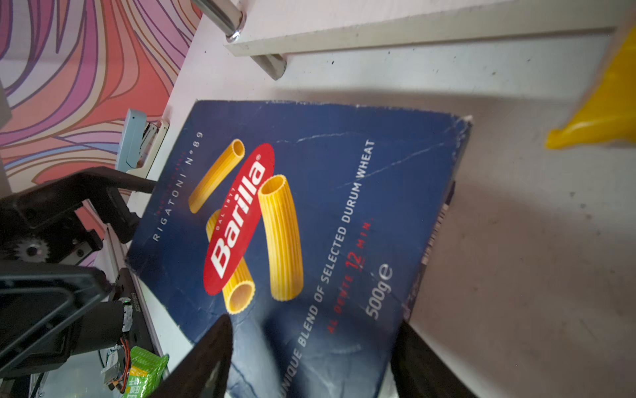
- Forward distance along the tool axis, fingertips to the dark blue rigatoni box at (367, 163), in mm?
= 33
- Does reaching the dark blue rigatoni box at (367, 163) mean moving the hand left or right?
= right
